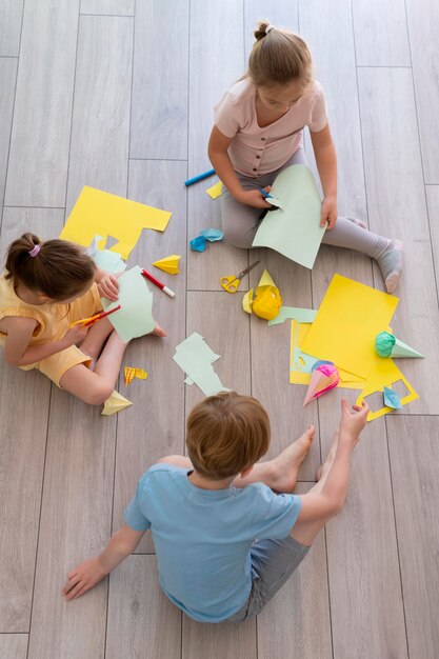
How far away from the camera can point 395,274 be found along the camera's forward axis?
1562mm

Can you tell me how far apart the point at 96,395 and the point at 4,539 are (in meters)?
0.35

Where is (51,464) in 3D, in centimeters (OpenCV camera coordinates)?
(-37, 30, 139)

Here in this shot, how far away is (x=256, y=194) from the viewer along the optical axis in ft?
5.04

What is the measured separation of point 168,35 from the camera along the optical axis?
1817 mm

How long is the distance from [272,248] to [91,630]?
0.94 m

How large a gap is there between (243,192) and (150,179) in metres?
0.28

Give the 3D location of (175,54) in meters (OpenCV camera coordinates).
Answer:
(-0.12, -0.78, 1.80)

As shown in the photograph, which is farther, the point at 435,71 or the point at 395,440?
the point at 435,71

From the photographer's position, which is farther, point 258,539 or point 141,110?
point 141,110

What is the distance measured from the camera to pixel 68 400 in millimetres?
1447

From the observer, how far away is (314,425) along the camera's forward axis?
4.77 feet

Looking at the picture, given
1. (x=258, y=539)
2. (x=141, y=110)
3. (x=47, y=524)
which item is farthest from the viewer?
(x=141, y=110)

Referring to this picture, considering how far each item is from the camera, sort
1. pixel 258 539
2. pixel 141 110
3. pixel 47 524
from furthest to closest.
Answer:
pixel 141 110, pixel 47 524, pixel 258 539

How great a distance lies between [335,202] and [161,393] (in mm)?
625

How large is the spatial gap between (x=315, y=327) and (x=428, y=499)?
46 centimetres

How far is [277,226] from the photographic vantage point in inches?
59.9

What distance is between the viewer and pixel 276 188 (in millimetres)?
1560

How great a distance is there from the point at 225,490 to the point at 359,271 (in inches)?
30.9

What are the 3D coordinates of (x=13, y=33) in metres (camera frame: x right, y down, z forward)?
(-0.59, -0.84, 1.81)

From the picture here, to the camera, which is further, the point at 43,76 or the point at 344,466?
the point at 43,76

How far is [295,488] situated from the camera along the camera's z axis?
1.39 meters

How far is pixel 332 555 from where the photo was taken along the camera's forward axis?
1349 mm
